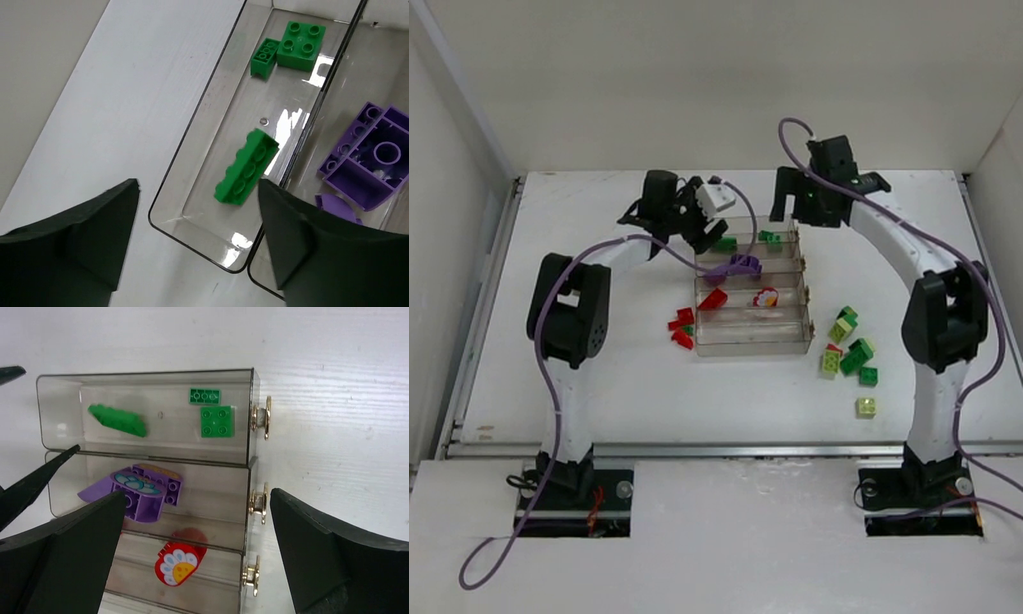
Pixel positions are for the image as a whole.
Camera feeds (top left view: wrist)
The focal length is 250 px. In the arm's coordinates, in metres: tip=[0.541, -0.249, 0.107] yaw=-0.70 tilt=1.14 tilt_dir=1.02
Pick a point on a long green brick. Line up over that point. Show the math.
Long green brick: at (246, 168)
Going straight down, the gripper lands at: (223, 192)
Offset right in the picture: about 0.019 m
Offset up in the picture: about 0.019 m
Picture right, in the arm's axes = (cos(yaw), sin(yaw)) = (cos(-0.70), sin(-0.70)) = (0.765, -0.644)
Picture up, in the arm's axes = (-sin(yaw), cos(yaw)) = (0.644, 0.765)
Move = offset right * picture right + offset up * picture up = 0.019 * (0.765, -0.644) + 0.019 * (0.644, 0.765) = (0.027, 0.002) m
Target = tip + move = (0.541, -0.249) + (0.027, 0.002) = (0.568, -0.247) m
Distance to move = sqrt(0.027^2 + 0.002^2) = 0.027 m
Lined up before moving (within 0.02 m)? 0.027 >= 0.02, so no
